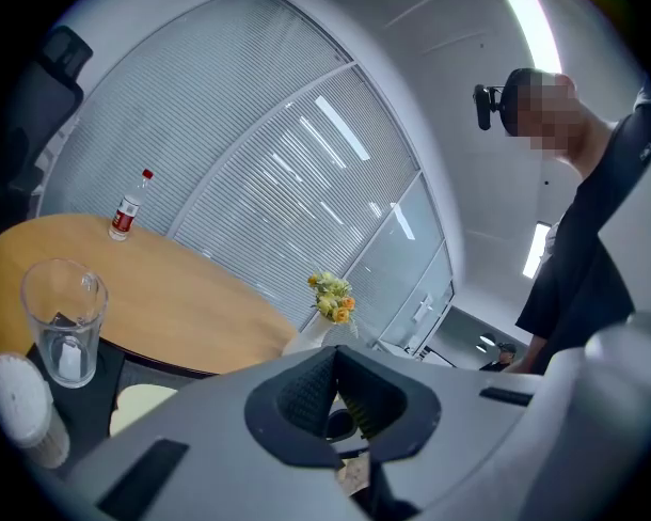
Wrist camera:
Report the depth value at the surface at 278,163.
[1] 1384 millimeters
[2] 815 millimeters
2
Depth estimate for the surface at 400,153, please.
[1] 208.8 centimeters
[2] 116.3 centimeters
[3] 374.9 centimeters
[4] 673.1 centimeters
2
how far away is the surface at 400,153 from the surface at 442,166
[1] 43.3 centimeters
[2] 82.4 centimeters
2
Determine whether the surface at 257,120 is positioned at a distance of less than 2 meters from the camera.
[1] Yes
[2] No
1
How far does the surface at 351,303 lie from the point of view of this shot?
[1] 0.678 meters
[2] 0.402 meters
2
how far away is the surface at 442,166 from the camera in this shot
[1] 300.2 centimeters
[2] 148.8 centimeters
2
